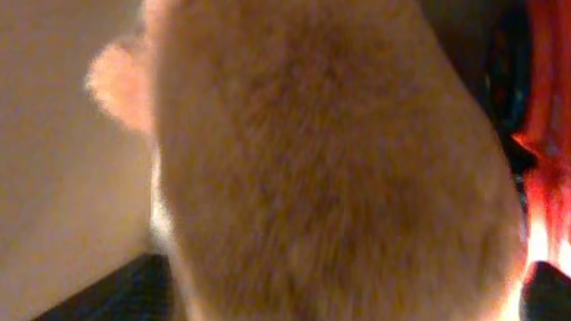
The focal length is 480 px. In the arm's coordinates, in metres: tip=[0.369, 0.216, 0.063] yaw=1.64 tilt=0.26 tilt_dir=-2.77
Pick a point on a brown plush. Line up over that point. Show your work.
Brown plush: pixel (336, 214)
Spot straight below the gripper: (338, 297)
Offset right in the picture ≈ -0.001 m
Offset up in the picture ≈ 0.017 m
Picture right, in the arm's axes = (cos(yaw), sin(yaw)) = (cos(1.64), sin(1.64)) = (-0.069, 0.998)
Picture up, in the arm's axes = (-sin(yaw), cos(yaw)) = (-0.998, -0.069)
Move = offset right × picture right + offset up × picture up = -0.001 × (-0.069, 0.998) + 0.017 × (-0.998, -0.069) = (-0.017, -0.002) m
Goal = tip + move = (0.369, 0.216) + (-0.017, -0.002) = (0.352, 0.214) m
Distance to move = √((-0.017)² + (-0.002)²) = 0.017 m
Lined up already (within 0.02 m)? 0.017 < 0.02, so yes
